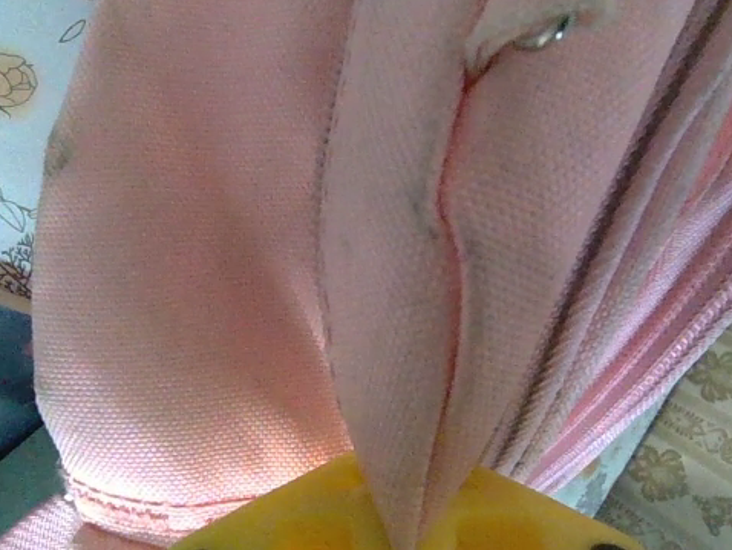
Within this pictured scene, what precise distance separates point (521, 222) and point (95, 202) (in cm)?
7.3

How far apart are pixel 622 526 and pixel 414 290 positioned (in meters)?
0.779

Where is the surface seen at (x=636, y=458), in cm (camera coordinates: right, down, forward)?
(33.9, 23.0, 73.4)

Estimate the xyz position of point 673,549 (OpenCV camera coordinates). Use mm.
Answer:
(355, 317, 675)

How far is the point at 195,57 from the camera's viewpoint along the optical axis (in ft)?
0.333

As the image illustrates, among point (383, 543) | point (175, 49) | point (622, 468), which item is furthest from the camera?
point (622, 468)

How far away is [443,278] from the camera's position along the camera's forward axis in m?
0.069

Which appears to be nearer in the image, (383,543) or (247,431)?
(383,543)

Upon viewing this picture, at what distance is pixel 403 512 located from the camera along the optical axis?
6.9 centimetres

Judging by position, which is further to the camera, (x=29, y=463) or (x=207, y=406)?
(x=29, y=463)

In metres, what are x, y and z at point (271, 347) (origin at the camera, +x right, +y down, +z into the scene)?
(-0.016, 0.012, 0.103)

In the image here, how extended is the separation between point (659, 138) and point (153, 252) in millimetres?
82

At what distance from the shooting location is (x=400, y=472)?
0.069 metres

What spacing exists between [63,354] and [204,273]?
0.091 feet

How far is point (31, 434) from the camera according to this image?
22.0 cm

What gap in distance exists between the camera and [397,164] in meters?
0.072

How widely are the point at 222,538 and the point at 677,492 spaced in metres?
0.771

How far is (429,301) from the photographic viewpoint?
70 millimetres

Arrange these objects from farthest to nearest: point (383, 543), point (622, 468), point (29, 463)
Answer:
point (622, 468) > point (29, 463) > point (383, 543)

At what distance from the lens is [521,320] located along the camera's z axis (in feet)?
0.230

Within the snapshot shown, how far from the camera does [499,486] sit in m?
0.077

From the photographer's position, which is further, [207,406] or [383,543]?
[207,406]
